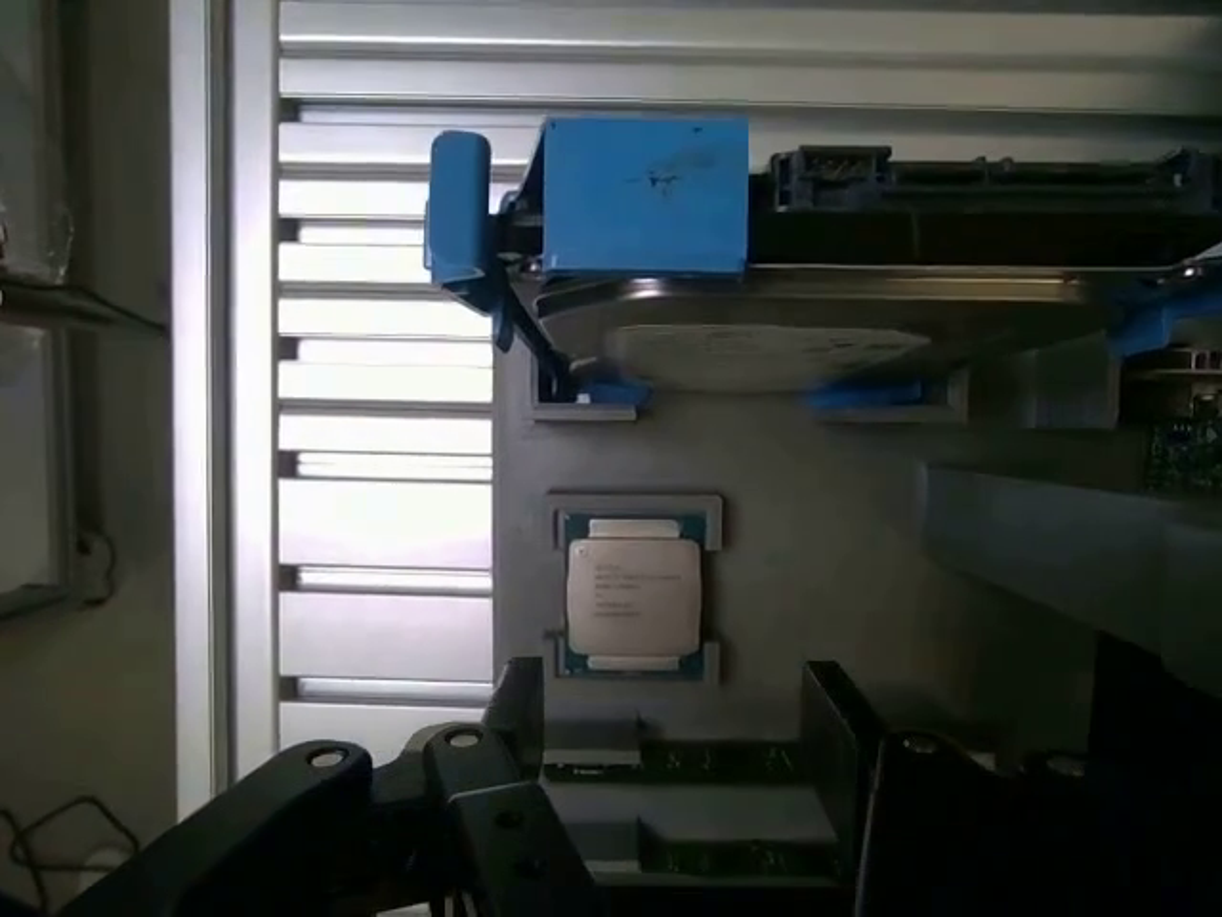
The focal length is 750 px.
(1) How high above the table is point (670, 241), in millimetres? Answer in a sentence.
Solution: It's 157 millimetres up.
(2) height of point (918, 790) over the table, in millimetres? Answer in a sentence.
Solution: It's 157 millimetres up.
